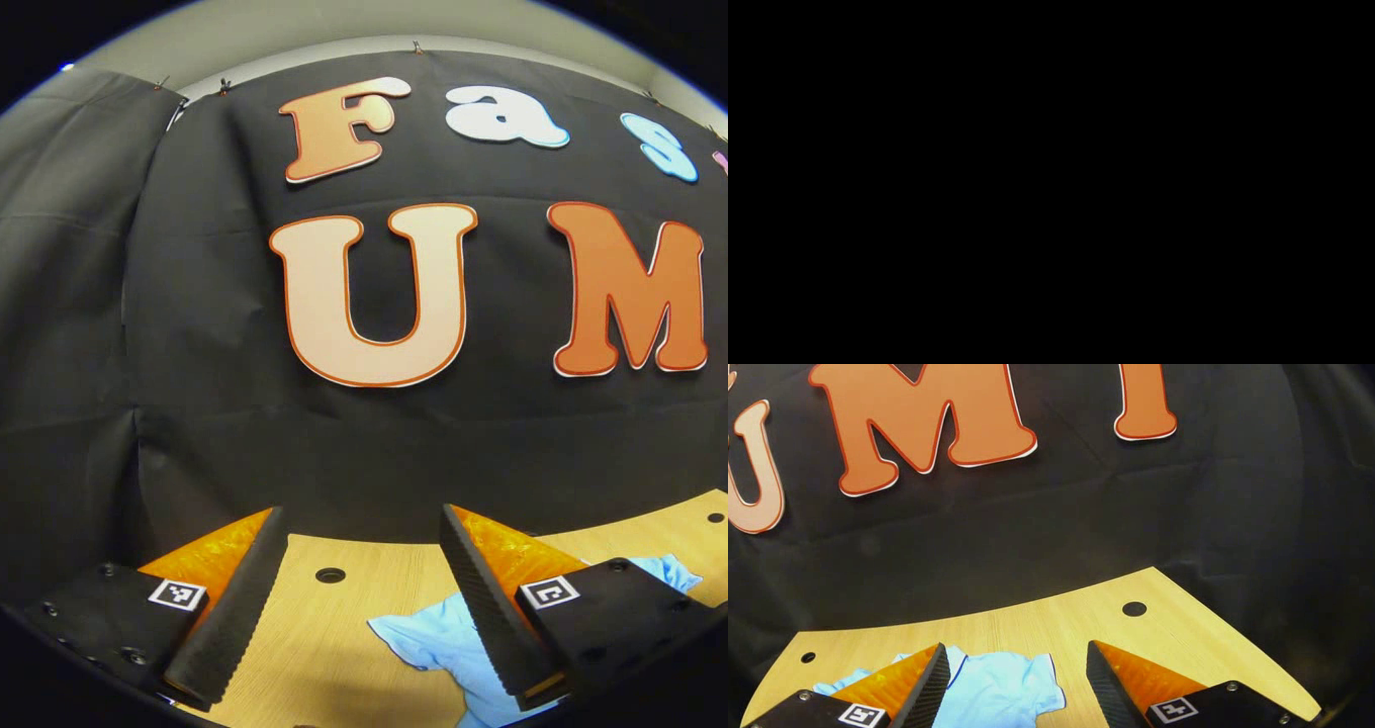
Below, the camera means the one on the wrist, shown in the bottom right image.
Q: How far away does the light blue shirt located at x=982, y=727 sit from the point where this was shot (cm)? Roughly is fine.
A: around 30 cm
Q: How far into the scene is point x=948, y=602, counting from the camera (cm)? Roughly is fine.
A: around 58 cm
Q: Determine whether the wooden table located at x=1059, y=626 is positioned at a distance of less than 30 cm from the camera. Write 1 for yes and 0 for no.
A: 0
Q: please estimate depth for point x=975, y=435
(in cm) Roughly is fine.
A: around 40 cm
Q: For this image, determine the depth of point x=902, y=699. (in cm) Roughly is fine.
A: around 8 cm
Q: Range to point x=1018, y=618 (cm)? Roughly is fine.
A: around 57 cm
Q: How far away from the viewer does point x=960, y=541 sit (cm)? Roughly is fine.
A: around 51 cm
Q: How far do you reckon the light blue shirt located at x=982, y=727 is from point x=1018, y=618 (cm)? Roughly is fine.
A: around 30 cm
